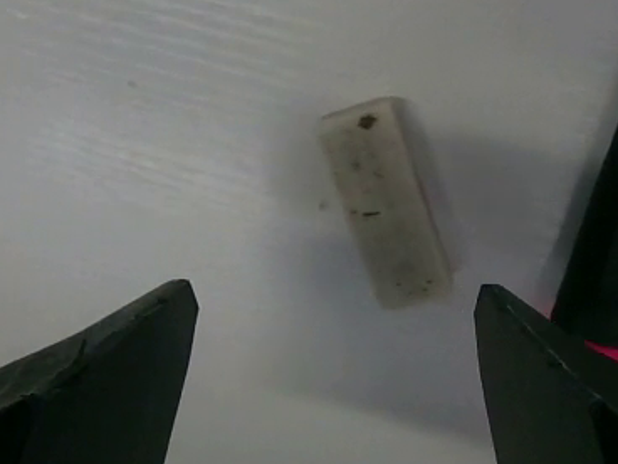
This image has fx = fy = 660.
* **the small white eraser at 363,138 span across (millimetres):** 20
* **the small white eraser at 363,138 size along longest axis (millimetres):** 54
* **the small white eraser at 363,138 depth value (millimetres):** 160
